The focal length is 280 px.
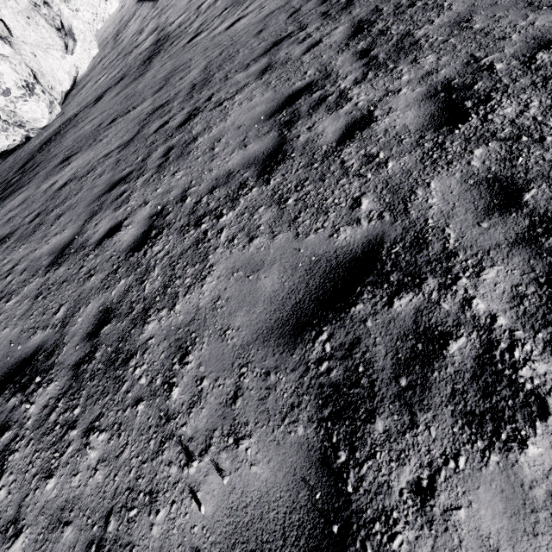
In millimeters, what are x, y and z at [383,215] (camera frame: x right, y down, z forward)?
(960, -543, 2467)

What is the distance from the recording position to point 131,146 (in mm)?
7262

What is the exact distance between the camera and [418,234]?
220 centimetres

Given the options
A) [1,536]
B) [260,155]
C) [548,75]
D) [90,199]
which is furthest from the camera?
[90,199]

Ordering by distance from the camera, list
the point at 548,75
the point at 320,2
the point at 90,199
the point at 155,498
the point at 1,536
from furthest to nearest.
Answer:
1. the point at 320,2
2. the point at 90,199
3. the point at 548,75
4. the point at 1,536
5. the point at 155,498

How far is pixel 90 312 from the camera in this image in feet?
11.3

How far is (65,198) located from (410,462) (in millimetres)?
8512

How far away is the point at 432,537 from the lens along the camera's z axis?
1254mm

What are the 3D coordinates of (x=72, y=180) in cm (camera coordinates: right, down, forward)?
(-565, -264, 765)

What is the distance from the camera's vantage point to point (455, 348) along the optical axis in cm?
164

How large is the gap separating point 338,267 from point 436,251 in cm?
73

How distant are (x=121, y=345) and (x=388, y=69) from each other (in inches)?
201

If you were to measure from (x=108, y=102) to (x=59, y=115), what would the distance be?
30.5 feet

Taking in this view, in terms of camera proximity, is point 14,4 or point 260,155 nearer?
point 260,155

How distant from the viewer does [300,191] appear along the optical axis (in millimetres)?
3172

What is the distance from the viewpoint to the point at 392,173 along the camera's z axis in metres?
2.74

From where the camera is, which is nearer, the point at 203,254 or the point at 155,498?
the point at 155,498

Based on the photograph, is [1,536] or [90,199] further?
[90,199]

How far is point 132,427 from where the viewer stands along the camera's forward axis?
2.23 m

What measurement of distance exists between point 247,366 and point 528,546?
1.66m

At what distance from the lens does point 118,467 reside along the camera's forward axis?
2082 millimetres

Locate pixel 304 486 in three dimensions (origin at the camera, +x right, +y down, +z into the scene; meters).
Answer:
(0.16, 1.19, 1.55)

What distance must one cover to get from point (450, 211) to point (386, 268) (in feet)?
2.32
